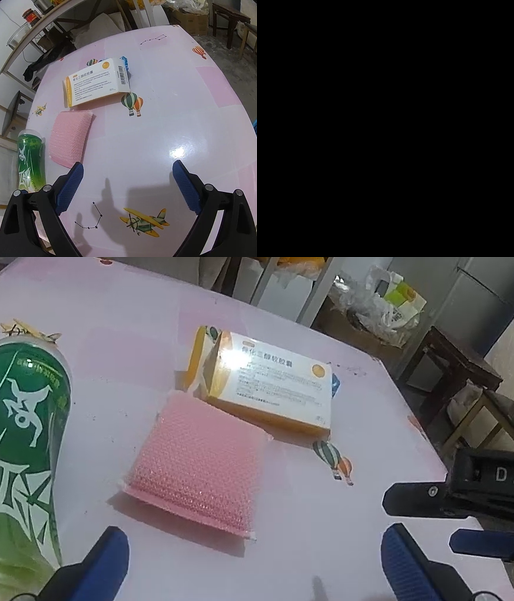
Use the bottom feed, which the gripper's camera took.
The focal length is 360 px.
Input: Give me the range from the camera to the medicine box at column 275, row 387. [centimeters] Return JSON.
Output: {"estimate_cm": 31.3}
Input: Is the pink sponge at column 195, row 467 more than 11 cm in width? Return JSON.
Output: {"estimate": false}
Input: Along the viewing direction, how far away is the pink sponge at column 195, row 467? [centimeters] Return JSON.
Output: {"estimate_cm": 21.9}
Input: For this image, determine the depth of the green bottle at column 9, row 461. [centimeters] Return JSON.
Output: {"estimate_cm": 12.9}
